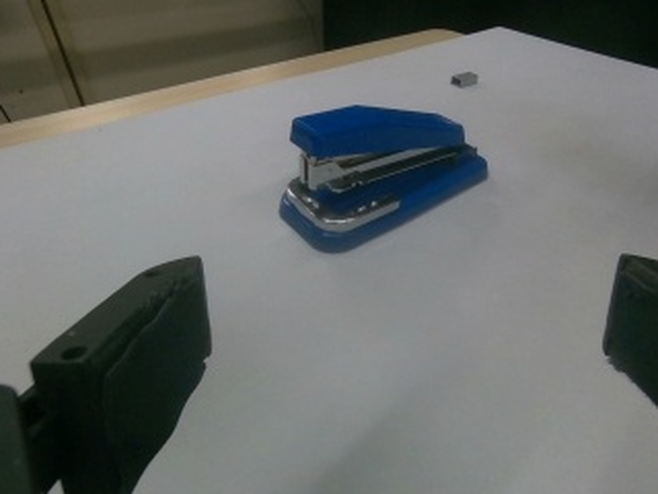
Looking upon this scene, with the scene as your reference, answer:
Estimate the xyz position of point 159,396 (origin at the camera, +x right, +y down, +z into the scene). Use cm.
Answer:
(-2.7, 2.4, 7.4)

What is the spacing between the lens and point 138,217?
25.4cm

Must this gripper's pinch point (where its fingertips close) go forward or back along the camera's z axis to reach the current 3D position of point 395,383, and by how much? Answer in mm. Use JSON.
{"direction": "forward", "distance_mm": 60}

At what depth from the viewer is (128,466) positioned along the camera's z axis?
0.07 m

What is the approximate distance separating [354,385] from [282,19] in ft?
5.55

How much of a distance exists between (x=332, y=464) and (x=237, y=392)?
1.77 inches

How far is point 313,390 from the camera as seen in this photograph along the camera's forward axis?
17.0 cm

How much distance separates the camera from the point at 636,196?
10.72 inches

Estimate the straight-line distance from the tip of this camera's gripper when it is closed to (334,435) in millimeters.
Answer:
77

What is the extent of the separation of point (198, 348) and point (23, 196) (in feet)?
0.80

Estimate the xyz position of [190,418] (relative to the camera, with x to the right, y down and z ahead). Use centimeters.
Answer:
(-4.9, 6.1, 16.2)

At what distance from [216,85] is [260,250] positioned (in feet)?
0.98

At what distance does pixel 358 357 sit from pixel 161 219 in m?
0.14

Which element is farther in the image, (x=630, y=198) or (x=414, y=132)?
(x=630, y=198)

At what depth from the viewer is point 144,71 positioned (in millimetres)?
1402

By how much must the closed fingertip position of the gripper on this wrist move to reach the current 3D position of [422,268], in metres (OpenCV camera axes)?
(0.029, 0.004, 0.109)

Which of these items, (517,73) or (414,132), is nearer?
(414,132)

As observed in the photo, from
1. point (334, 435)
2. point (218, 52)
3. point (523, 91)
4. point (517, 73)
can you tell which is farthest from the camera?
point (218, 52)

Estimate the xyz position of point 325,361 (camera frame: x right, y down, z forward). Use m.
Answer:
(-0.001, 0.046, 0.180)

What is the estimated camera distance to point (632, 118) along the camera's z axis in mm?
363

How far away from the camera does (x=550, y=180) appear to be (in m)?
0.29

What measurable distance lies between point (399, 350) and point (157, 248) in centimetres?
13.4

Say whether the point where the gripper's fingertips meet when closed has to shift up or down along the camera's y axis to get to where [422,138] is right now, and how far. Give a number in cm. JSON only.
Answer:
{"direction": "up", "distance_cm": 6.7}

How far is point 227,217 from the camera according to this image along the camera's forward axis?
10.01 inches

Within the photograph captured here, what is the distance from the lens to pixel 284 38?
5.427 feet

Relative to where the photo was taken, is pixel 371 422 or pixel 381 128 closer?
pixel 371 422

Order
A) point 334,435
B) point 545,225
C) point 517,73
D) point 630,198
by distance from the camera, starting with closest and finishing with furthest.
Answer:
point 334,435 < point 545,225 < point 630,198 < point 517,73
